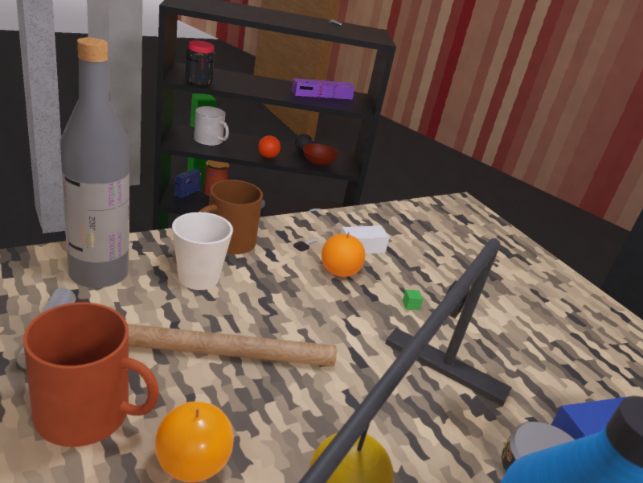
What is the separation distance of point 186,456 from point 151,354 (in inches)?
7.42

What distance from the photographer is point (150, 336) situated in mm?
665

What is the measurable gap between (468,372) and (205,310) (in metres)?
0.339

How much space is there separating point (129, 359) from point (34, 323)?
0.093 meters

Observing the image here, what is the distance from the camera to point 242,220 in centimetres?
84.2

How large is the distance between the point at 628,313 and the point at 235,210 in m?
0.632

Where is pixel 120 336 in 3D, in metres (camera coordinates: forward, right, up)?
(0.577, -0.198, -0.093)

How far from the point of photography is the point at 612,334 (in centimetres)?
86.9

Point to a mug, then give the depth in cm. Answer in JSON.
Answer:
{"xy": [86, 389], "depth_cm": 52.1}

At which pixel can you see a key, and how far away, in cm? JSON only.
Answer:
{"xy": [303, 245], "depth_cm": 91.9}

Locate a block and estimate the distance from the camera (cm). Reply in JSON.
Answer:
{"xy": [412, 299], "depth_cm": 82.2}

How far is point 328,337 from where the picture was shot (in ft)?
2.463

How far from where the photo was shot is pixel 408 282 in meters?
0.888

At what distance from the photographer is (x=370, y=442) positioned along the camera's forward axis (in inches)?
17.80

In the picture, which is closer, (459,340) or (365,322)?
(459,340)

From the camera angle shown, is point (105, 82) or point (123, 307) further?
point (123, 307)

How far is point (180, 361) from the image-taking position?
2.200 feet

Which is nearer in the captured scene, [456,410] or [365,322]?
[456,410]

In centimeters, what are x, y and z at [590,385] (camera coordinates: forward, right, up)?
(76.2, 34.9, -18.7)

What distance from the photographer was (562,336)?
841 millimetres
